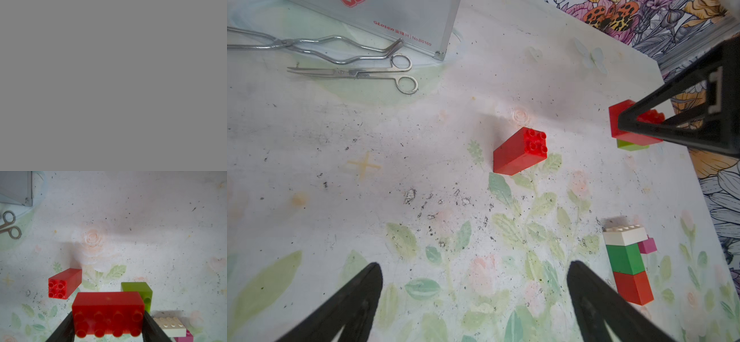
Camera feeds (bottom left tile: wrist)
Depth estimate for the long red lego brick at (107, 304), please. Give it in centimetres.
About 8.3 cm
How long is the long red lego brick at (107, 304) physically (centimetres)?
About 6.2 cm
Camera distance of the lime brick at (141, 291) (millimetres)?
About 105 mm
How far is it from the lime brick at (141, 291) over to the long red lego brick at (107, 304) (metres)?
About 0.043 m
